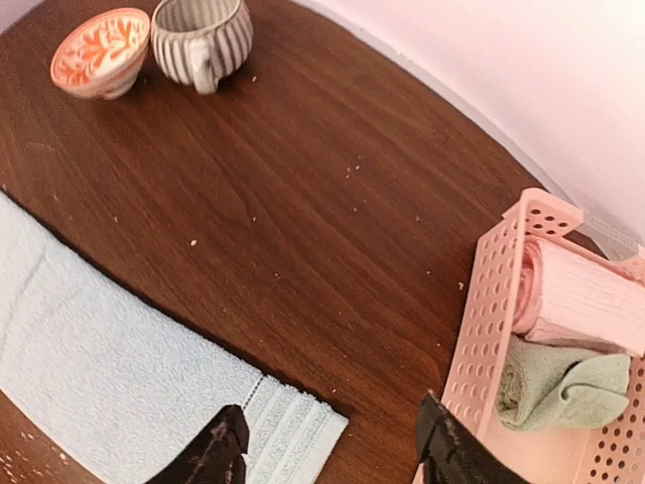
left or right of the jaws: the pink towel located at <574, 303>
right
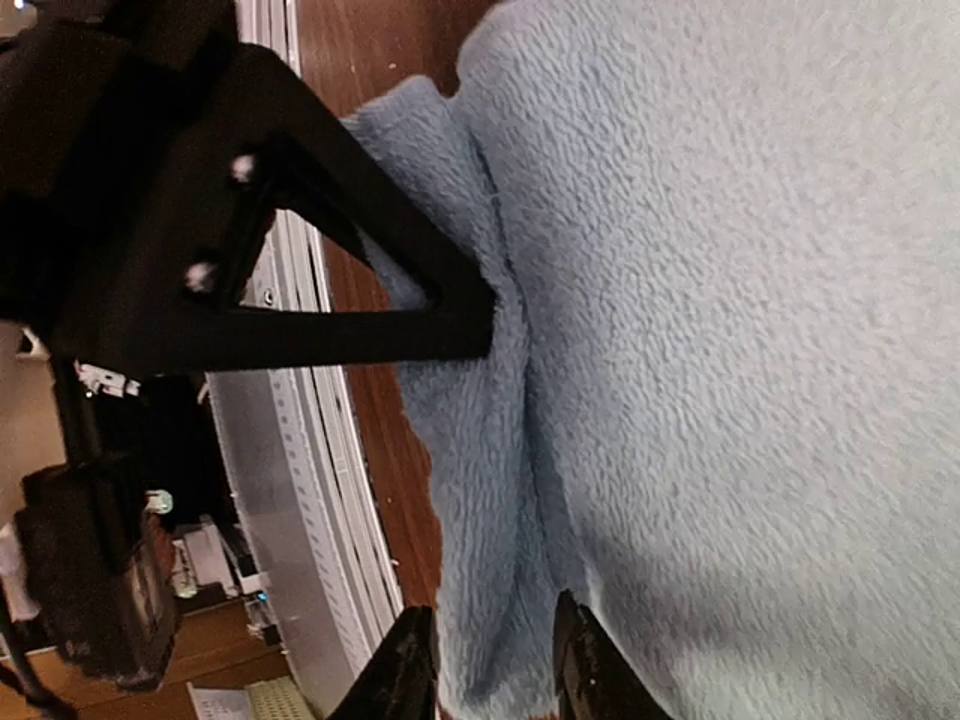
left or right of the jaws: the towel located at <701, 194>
right
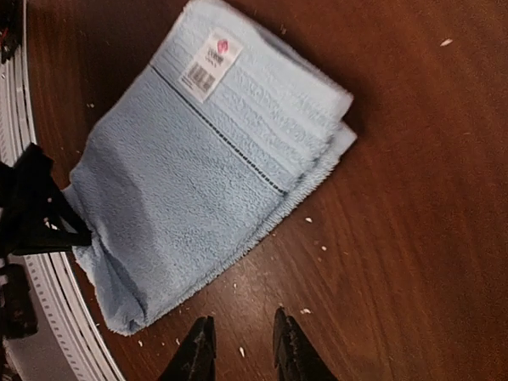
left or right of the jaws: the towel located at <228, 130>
left
